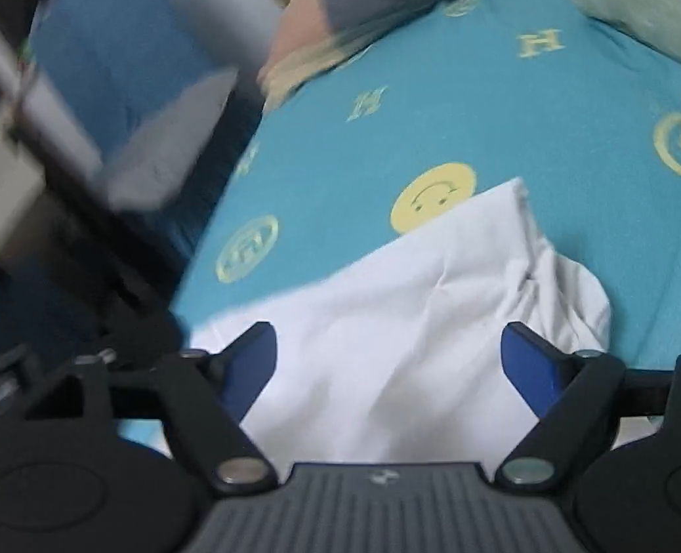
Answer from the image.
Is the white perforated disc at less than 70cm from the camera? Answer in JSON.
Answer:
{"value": null}
